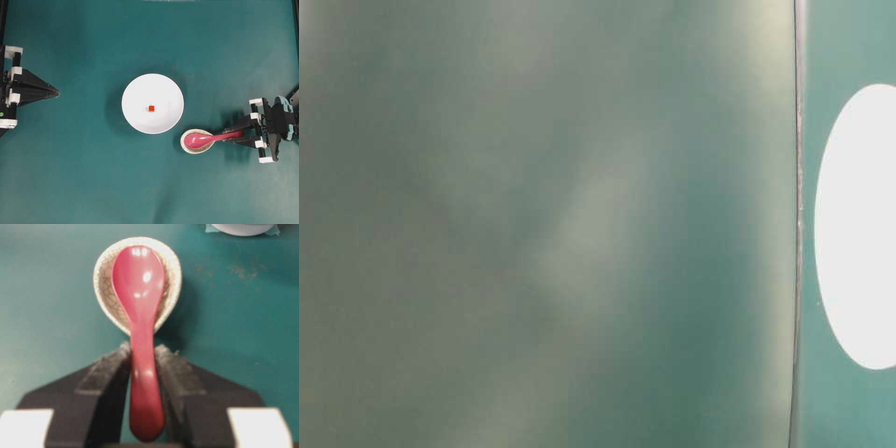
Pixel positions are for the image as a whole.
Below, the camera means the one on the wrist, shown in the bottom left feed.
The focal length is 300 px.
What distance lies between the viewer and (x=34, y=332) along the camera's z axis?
0.748 feet

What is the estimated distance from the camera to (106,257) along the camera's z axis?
0.233m

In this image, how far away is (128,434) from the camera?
0.186 metres

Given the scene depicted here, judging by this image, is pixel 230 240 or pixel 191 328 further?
pixel 230 240

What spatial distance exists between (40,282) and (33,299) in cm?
1.9

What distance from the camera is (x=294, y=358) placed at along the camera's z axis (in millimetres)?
207

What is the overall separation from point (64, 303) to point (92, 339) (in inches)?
1.73

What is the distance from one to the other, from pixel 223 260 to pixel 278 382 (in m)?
0.118

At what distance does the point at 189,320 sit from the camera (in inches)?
9.02

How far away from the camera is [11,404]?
19.5 cm

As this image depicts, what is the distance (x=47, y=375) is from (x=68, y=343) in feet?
0.091

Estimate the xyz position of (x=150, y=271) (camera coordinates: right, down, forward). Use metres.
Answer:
(0.002, -0.046, 0.206)

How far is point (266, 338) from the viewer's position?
0.713ft

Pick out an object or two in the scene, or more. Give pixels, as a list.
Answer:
- spoon (140, 294)

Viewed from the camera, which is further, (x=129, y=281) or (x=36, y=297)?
(x=36, y=297)

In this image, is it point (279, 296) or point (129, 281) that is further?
point (279, 296)

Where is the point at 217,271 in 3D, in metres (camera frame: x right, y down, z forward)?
(0.058, -0.058, 0.256)

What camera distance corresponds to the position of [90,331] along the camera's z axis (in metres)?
0.227
